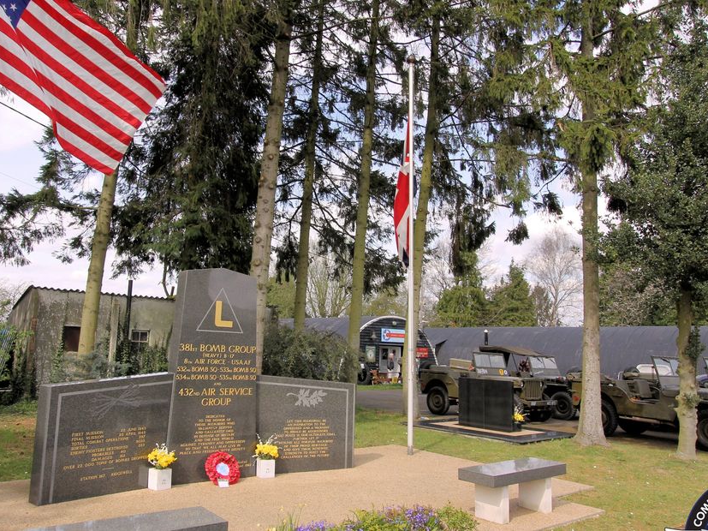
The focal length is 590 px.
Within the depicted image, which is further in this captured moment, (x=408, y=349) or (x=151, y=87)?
(x=408, y=349)

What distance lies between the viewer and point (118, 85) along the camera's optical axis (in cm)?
679

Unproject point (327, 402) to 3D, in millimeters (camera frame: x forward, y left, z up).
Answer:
(8296, 379, -1922)

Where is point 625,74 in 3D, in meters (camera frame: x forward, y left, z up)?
(11.65, -5.16, 3.65)

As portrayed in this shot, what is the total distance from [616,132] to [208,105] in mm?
7890

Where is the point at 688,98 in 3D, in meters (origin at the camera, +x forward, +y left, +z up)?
(10.72, -5.83, 2.92)

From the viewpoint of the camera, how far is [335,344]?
13.5 meters

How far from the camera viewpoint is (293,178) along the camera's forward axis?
52.7ft

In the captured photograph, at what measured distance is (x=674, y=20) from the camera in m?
11.7

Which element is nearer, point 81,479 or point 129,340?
point 81,479

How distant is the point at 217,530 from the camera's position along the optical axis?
3.74 m

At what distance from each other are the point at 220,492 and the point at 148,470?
0.86 metres

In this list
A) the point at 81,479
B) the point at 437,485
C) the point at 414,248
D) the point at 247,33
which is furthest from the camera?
the point at 414,248

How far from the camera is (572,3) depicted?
11.8m

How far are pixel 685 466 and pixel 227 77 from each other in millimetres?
11099

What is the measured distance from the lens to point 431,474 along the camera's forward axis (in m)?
8.18

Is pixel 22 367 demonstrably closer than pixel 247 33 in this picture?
No

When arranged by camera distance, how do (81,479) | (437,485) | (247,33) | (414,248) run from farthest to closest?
(414,248) > (247,33) > (437,485) > (81,479)

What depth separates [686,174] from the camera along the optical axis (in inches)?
410

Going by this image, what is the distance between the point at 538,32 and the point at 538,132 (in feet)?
10.5

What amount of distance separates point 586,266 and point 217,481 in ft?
27.1

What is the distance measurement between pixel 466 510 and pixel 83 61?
6.41m

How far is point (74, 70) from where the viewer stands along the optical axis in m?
6.40
